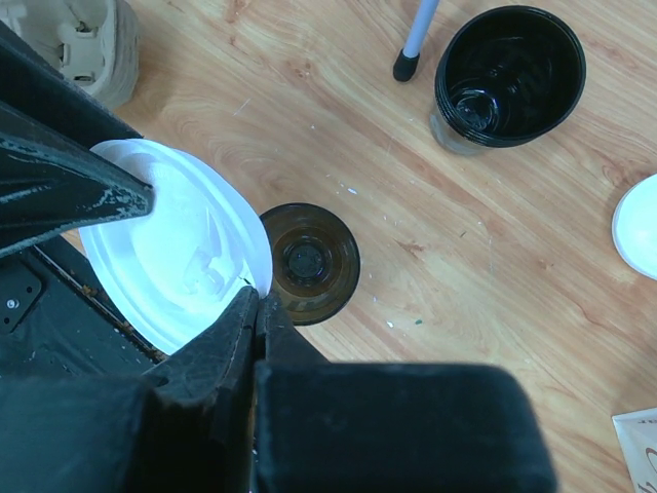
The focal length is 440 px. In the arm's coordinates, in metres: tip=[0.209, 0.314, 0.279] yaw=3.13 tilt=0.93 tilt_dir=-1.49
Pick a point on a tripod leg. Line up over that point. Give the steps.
Tripod leg: at (415, 42)
Going straight down, the gripper lands at: (308, 277)
Offset right in the image ≈ 0.093 m
Offset up in the image ≈ 0.193 m
Image right, in the arm's axes = (cos(yaw), sin(yaw)) = (cos(3.13), sin(3.13)) = (-1.000, 0.012)
Image up, in the arm's axes = (-sin(yaw), cos(yaw)) = (-0.012, -1.000)
Move = offset right · image right + offset up · image up = 0.093 · (-1.000, 0.012) + 0.193 · (-0.012, -1.000) = (-0.095, -0.192) m
Goal = tip + move = (0.209, 0.314) + (-0.095, -0.192) = (0.114, 0.122) m
Distance to move = √((-0.095)² + (-0.192)²) = 0.214 m
Lined up before the move (within 0.02 m)? 0.214 ≥ 0.02, so no
